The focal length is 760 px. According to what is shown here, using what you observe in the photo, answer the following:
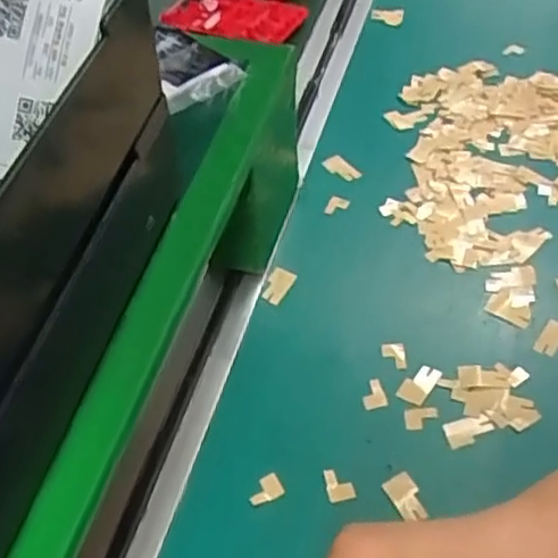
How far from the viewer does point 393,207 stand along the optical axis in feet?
1.676

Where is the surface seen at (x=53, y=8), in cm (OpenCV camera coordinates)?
(-8.2, -9.8, 28.7)

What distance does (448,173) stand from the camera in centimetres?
53.5

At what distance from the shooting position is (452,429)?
40.2cm

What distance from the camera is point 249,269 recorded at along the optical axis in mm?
476

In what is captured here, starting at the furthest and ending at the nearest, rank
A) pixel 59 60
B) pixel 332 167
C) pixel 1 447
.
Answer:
1. pixel 332 167
2. pixel 1 447
3. pixel 59 60

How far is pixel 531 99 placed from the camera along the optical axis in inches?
22.75

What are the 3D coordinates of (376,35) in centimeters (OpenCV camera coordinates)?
(8.3, -20.3, 65.8)

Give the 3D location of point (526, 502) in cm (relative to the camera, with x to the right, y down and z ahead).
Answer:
(10.3, 9.3, 30.5)

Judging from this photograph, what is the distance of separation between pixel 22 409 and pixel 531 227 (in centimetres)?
33.8

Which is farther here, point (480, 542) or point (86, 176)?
point (86, 176)

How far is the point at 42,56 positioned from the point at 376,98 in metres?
0.348

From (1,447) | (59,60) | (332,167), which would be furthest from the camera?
(332,167)

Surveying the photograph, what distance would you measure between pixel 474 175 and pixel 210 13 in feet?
0.960

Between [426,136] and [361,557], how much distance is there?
34.9 cm

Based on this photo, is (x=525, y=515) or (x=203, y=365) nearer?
(x=525, y=515)

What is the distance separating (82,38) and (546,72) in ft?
1.415

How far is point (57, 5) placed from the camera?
0.288 meters

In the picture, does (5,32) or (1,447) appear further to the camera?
(1,447)

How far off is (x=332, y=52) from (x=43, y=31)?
372 mm

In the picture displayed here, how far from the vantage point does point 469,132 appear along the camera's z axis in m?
0.565

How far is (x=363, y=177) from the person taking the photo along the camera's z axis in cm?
53.7

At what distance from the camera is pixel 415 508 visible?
0.374 metres
